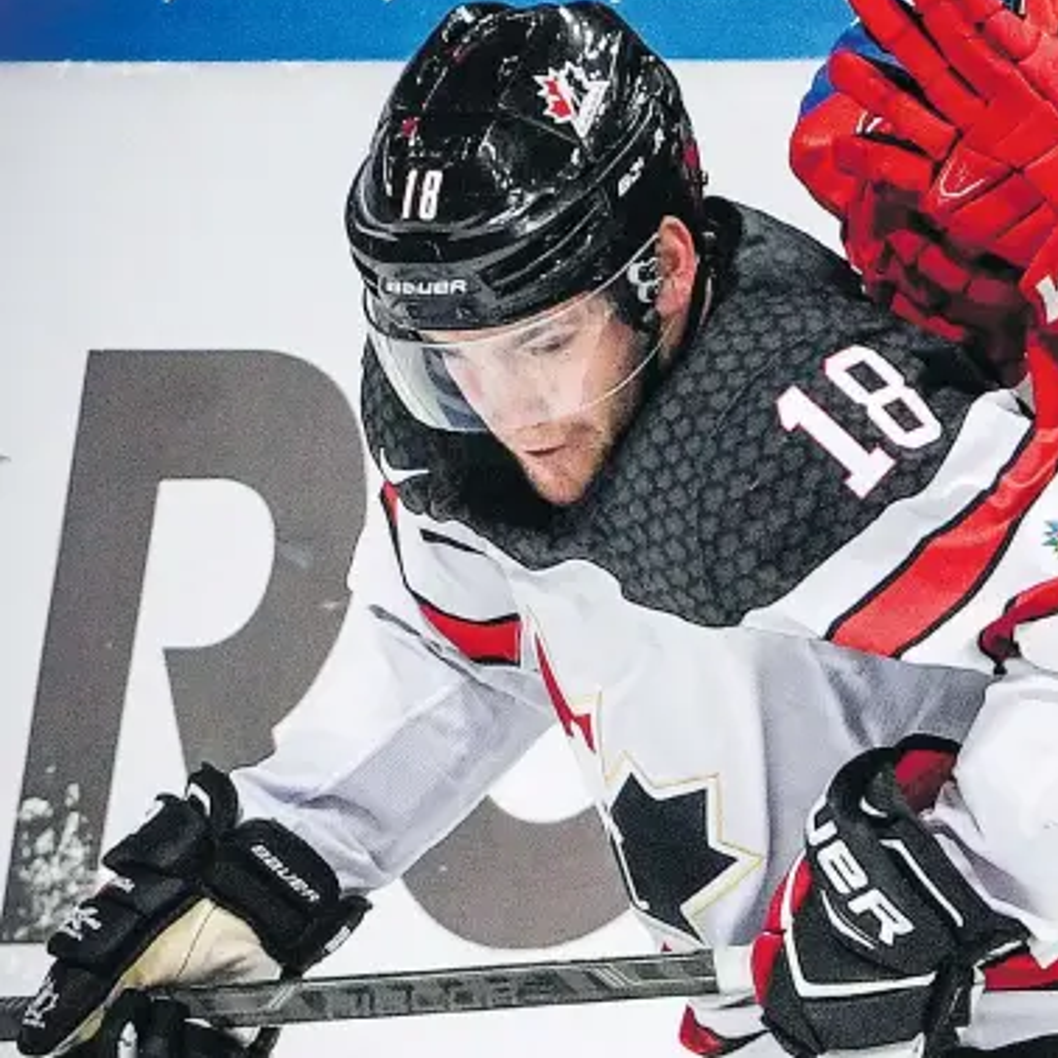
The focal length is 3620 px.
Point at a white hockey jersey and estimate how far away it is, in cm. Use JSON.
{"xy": [832, 647], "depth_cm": 243.3}
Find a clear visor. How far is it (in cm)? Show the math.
Pixel: (522, 359)
Opposite edges: (396, 390), (659, 337)
Apparent size = √((659 - 396)² + (390 - 337)²) = 268 px
Physical size ≈ 17.5 cm
Depth = focal length · physical size / apparent size = 3620 · 17.5 / 268 = 236.4 cm
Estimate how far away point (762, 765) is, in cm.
249.4
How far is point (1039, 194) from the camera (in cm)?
234.8
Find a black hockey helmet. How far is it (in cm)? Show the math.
Pixel: (519, 180)
Opposite edges: (379, 342), (636, 34)
Apparent size = √((636 - 379)² + (342 - 34)²) = 401 px
Physical size ≈ 25.6 cm
Depth = focal length · physical size / apparent size = 3620 · 25.6 / 401 = 231.1 cm
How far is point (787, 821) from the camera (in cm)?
254.4
